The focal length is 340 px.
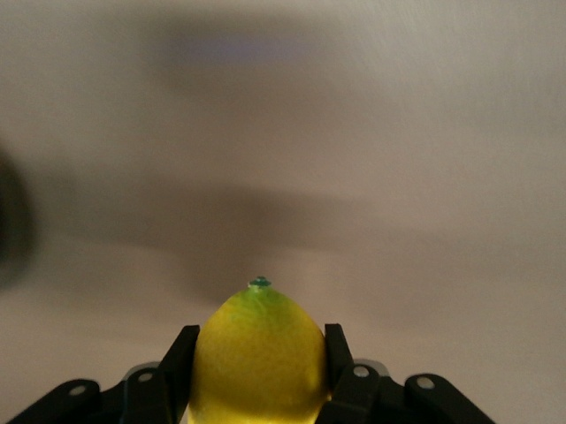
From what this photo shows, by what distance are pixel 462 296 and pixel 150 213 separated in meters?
0.226

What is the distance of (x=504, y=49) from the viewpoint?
0.562ft

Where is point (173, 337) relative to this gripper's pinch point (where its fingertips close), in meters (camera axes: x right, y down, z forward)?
(-0.082, 0.045, 0.121)

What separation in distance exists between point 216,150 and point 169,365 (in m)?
0.126

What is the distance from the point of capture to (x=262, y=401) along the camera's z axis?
0.365 feet

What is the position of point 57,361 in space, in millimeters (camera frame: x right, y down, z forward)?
(-209, 137, 312)

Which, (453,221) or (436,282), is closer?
(453,221)

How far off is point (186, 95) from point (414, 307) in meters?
0.212

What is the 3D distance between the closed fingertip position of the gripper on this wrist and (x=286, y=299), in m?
0.036

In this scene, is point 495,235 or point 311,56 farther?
point 495,235

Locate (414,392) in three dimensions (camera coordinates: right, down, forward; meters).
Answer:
(0.039, 0.054, 0.101)

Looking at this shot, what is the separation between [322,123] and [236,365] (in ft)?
0.445

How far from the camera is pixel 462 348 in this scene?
0.874ft

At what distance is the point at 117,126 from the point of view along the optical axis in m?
0.205

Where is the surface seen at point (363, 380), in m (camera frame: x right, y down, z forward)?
(0.025, 0.053, 0.109)

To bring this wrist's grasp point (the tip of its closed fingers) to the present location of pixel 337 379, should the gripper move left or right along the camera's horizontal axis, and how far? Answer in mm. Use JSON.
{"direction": "right", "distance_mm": 29}

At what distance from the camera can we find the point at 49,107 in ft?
0.665

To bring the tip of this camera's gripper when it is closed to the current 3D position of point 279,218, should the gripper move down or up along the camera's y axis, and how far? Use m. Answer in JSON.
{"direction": "up", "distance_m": 0.056}

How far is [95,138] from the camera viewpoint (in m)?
0.210

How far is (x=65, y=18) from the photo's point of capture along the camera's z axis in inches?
7.09

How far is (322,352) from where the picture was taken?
5.21 inches

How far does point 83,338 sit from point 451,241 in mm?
307

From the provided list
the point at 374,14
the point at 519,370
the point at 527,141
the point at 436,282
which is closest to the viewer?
the point at 374,14

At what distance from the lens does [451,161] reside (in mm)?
199

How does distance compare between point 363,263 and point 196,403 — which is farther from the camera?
point 363,263

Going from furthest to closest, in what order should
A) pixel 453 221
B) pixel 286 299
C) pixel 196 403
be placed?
1. pixel 453 221
2. pixel 286 299
3. pixel 196 403

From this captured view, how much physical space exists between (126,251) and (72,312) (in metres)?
0.089
